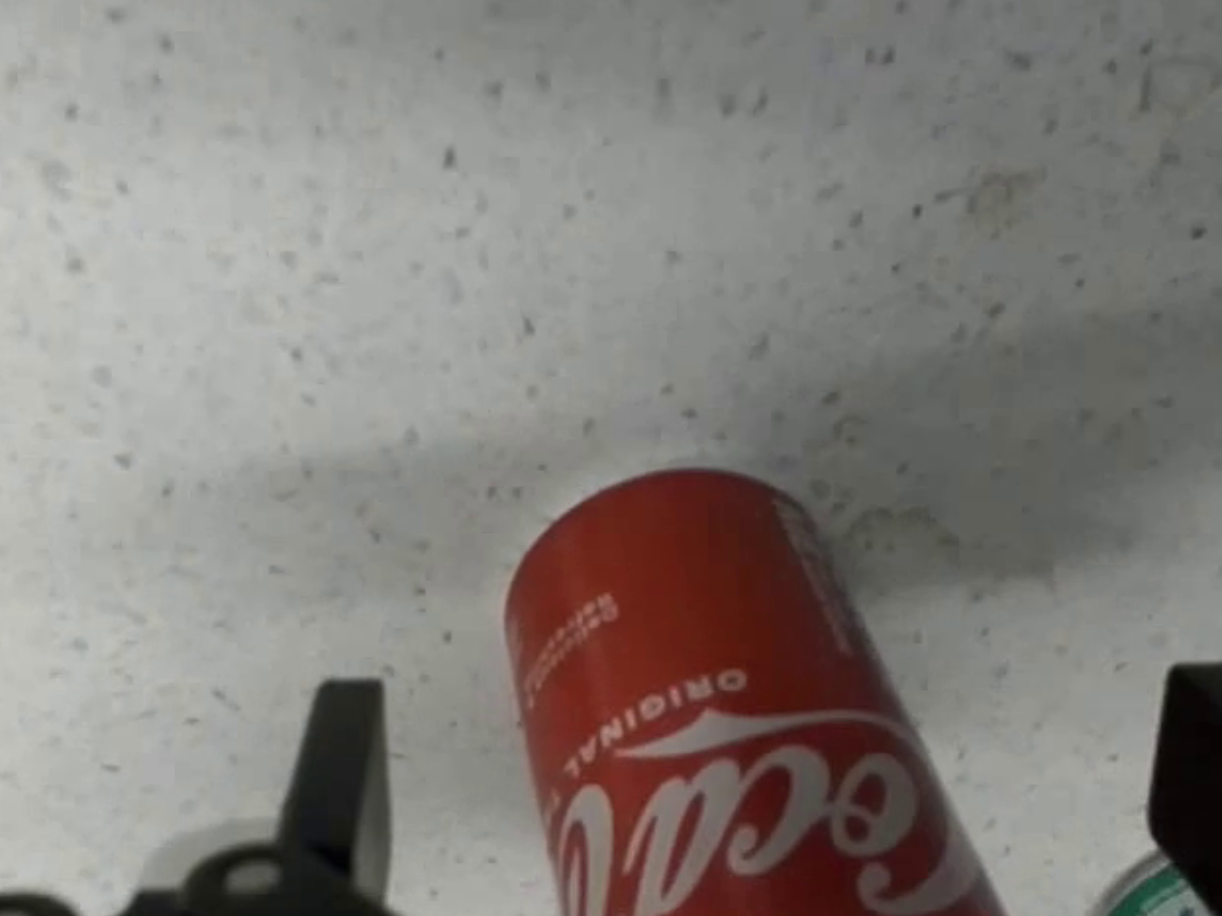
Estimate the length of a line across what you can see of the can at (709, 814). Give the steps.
Real size ≈ 5.1 cm
Edge pixels: (556, 891), (907, 716)
Size in the image = √((907 - 556)² + (891 - 716)²) = 392 px
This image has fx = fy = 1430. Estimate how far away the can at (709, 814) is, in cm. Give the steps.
Depth = focal length × real size / size in the image = 1430 × 5.1 / 392 = 18.6 cm
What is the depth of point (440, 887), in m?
0.293
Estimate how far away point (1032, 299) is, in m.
0.223
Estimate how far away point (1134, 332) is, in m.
0.229
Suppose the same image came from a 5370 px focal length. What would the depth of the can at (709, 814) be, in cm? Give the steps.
Depth = focal length × real size / size in the image = 5370 × 5.1 / 392 = 69.9 cm
